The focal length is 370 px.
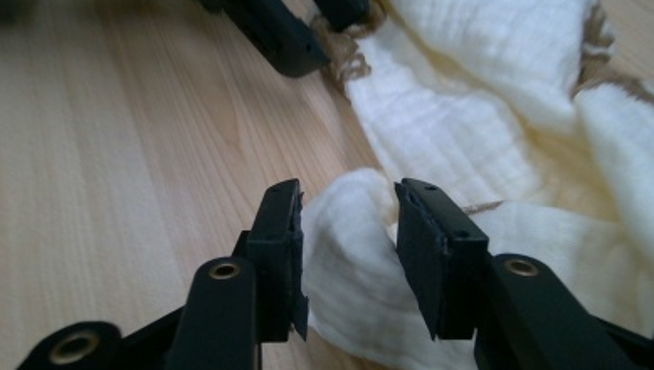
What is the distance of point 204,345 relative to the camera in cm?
4.9

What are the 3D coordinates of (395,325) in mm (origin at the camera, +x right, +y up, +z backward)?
(17, -34, -89)

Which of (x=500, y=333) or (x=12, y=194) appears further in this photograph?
(x=12, y=194)

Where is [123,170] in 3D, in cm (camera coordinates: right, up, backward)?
(-8.9, 0.6, -15.7)

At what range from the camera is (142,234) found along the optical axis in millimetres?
143

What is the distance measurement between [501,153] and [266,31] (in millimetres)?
102

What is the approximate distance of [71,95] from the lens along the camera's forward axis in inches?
7.10

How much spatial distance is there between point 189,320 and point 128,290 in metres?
0.097

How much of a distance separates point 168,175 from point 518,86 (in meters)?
0.147

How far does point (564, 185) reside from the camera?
12.6 cm

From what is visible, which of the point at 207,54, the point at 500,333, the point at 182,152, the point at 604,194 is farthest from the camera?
the point at 207,54

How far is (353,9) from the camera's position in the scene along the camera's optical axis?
0.165 m

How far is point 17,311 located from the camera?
0.430ft

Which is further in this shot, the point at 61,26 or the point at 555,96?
the point at 61,26

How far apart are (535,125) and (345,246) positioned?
100 millimetres

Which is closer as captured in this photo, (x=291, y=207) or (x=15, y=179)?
(x=291, y=207)

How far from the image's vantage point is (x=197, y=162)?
0.157m

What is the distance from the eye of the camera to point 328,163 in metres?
0.153

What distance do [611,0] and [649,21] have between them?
0.067 feet

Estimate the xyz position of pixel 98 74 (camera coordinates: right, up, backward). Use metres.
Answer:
(-0.119, 0.057, -0.186)

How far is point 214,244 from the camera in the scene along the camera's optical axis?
13.9 cm

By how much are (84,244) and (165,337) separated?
0.107m

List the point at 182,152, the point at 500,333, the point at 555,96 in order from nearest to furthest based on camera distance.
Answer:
the point at 500,333, the point at 555,96, the point at 182,152
